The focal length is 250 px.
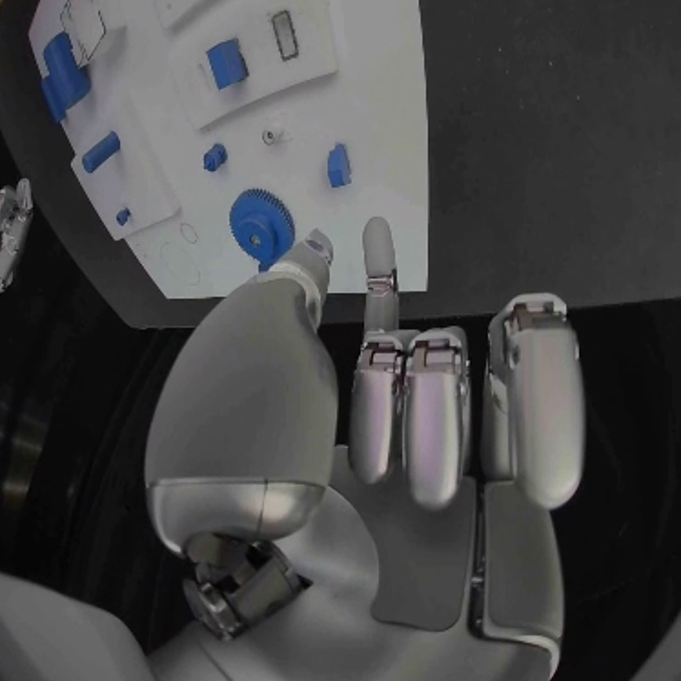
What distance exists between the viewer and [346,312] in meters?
0.27

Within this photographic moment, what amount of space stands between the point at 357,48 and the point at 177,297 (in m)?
0.34

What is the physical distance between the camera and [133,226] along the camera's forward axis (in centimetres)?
20.7

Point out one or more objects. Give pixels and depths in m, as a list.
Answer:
- blue gear (263, 221): 0.178 m

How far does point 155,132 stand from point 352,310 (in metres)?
0.24

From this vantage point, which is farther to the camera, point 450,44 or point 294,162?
point 294,162

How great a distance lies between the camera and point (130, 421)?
791mm

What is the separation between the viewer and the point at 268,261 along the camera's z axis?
20.5cm

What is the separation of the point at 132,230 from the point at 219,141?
163 mm

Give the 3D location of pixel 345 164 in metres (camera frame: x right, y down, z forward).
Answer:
(0.003, -0.090, 0.140)

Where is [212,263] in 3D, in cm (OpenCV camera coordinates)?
(-14.4, -6.7, 24.6)

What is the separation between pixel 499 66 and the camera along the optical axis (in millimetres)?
88

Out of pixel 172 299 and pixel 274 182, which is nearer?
pixel 274 182

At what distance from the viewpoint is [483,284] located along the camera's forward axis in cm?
20.5

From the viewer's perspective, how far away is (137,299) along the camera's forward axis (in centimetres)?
34.9

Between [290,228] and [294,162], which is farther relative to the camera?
[290,228]

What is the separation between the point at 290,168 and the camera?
0.525 ft

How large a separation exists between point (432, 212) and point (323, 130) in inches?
3.72
